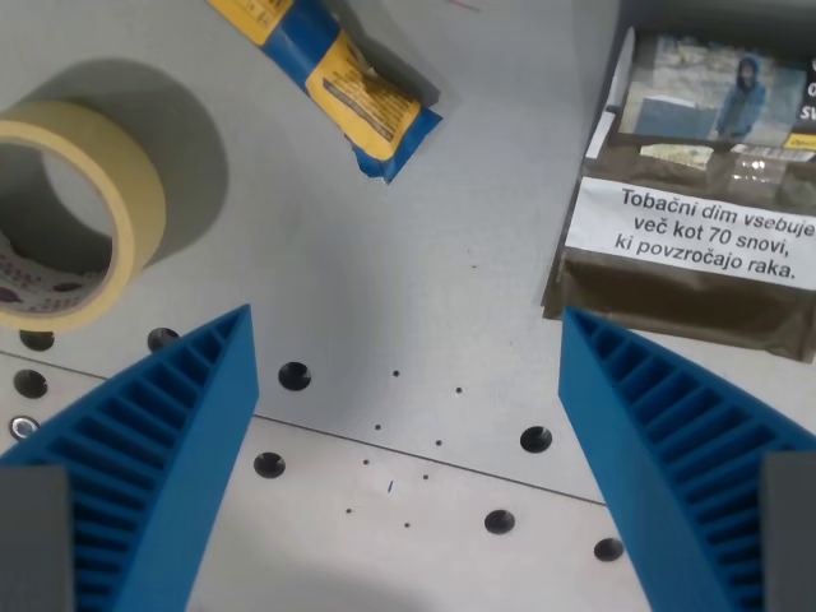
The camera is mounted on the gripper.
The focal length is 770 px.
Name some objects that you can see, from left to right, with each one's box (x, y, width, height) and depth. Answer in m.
beige masking tape roll: [0, 102, 166, 230]; 0.364 m
yellow blue snack bar: [209, 0, 232, 182]; 0.333 m
brown tobacco pouch: [543, 139, 273, 223]; 0.384 m

